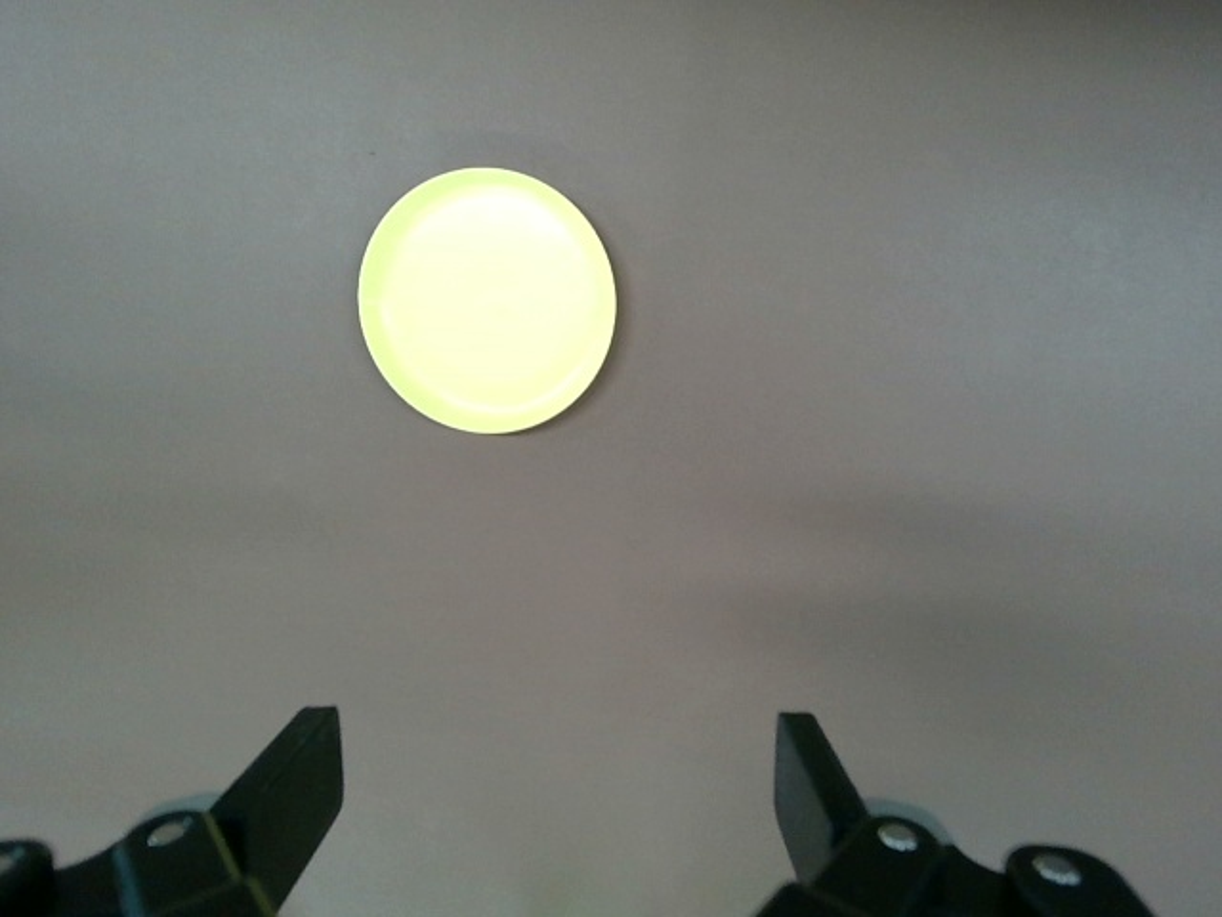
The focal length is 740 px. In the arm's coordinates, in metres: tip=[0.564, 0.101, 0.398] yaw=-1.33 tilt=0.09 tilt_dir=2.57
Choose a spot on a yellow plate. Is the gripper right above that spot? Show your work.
Yellow plate: at (485, 295)
Where the gripper would land: (630, 448)
Error right in the picture ~ -0.101 m
Error up in the picture ~ 0.112 m
Picture right, in the arm's axes = (cos(yaw), sin(yaw)) = (cos(-1.33), sin(-1.33)) = (0.238, -0.971)
Picture up, in the arm's axes = (-sin(yaw), cos(yaw)) = (0.971, 0.238)
Move = error right * picture right + error up * picture up = -0.101 * (0.238, -0.971) + 0.112 * (0.971, 0.238) = (0.085, 0.125) m
Target = tip + move = (0.564, 0.101) + (0.085, 0.125) = (0.649, 0.226) m
Distance to move = sqrt(0.085**2 + 0.125**2) = 0.151 m
Lined up (within 0.02 m)? 0.151 >= 0.02, so no
